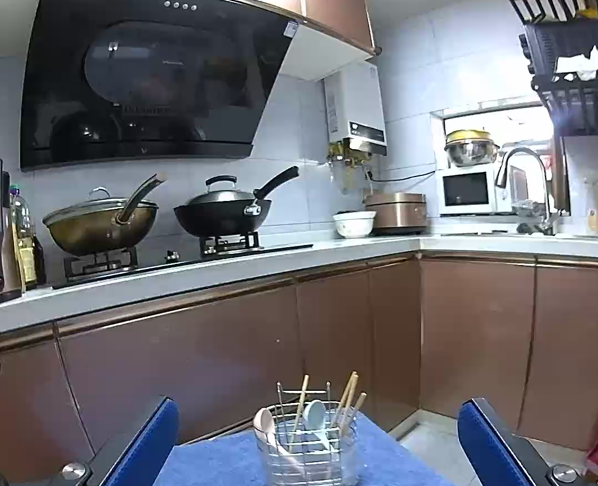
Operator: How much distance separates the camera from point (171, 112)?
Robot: Approximately 38.2in.
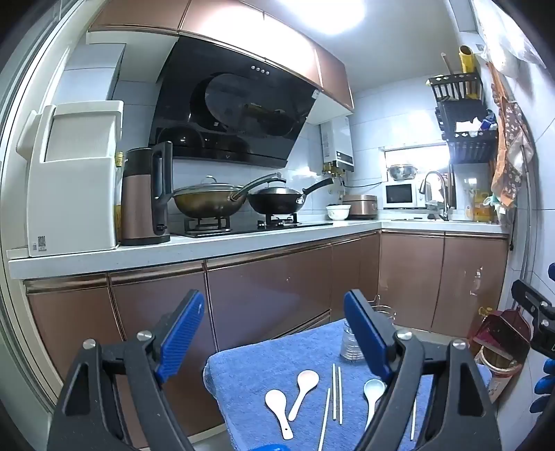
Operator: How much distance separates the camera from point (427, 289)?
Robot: Approximately 40.9in.
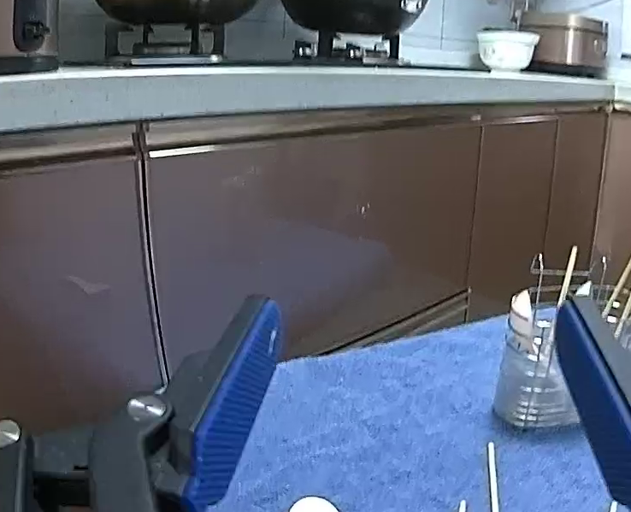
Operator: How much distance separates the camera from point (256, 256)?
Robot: Approximately 24.1in.
